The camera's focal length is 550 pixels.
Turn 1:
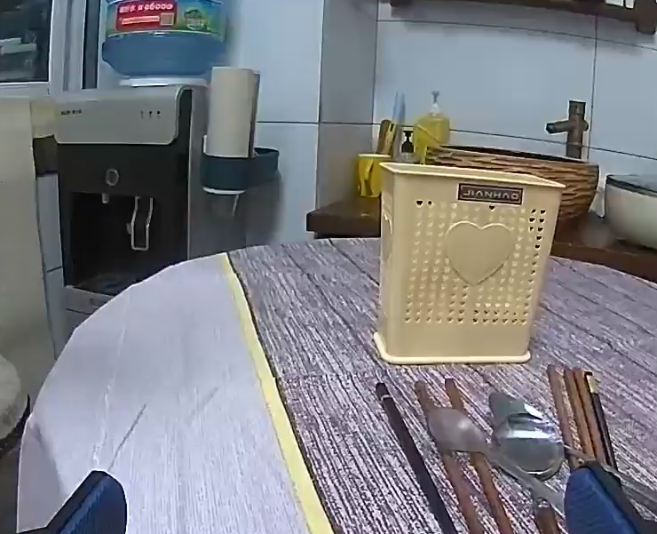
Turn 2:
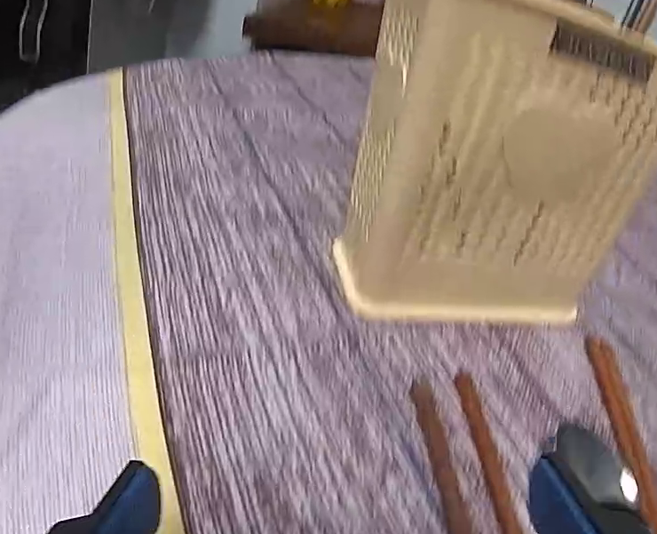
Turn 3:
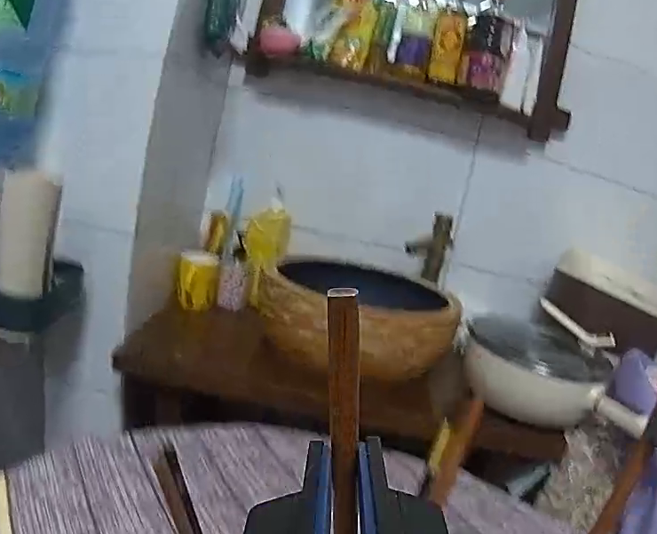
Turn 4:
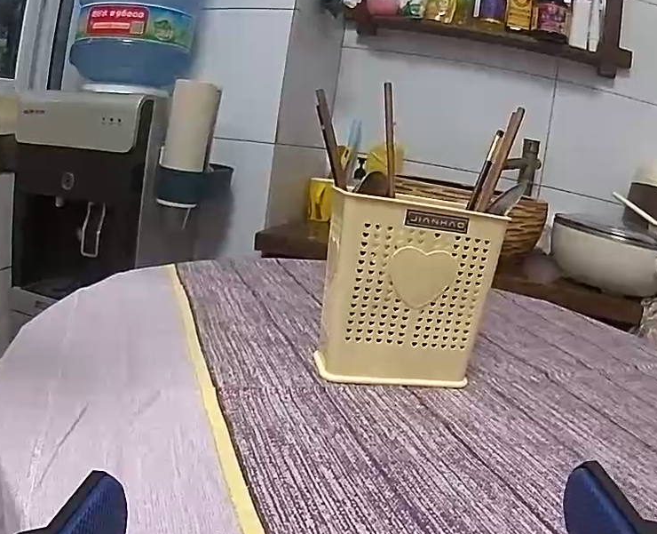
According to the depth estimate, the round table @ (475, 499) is 30 cm from the camera.
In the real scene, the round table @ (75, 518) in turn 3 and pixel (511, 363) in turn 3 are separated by 68 cm, point to point.
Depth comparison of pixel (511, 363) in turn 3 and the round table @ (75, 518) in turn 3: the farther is pixel (511, 363) in turn 3.
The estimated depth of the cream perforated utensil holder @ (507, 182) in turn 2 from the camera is 21 cm.
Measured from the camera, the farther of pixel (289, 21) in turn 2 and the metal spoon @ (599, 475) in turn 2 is pixel (289, 21) in turn 2.
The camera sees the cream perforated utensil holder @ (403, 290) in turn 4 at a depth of 43 cm.
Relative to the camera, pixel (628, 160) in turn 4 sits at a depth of 130 cm.
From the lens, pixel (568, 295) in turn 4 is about 96 cm away.
